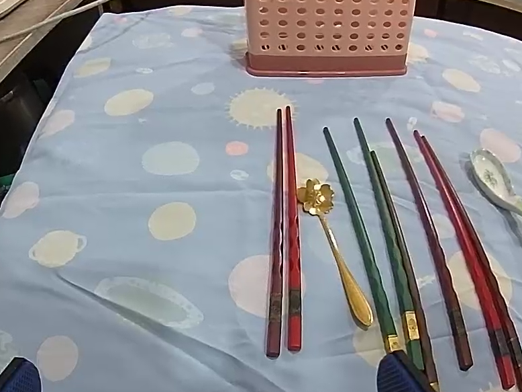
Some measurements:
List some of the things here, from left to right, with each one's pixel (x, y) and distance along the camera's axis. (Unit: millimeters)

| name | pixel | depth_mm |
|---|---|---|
| chopstick | [275, 303] | 249 |
| chopstick | [292, 232] | 280 |
| gold spoon | [316, 198] | 297 |
| chopstick | [392, 342] | 219 |
| chopstick | [411, 331] | 222 |
| chopstick | [419, 332] | 222 |
| chopstick | [464, 357] | 205 |

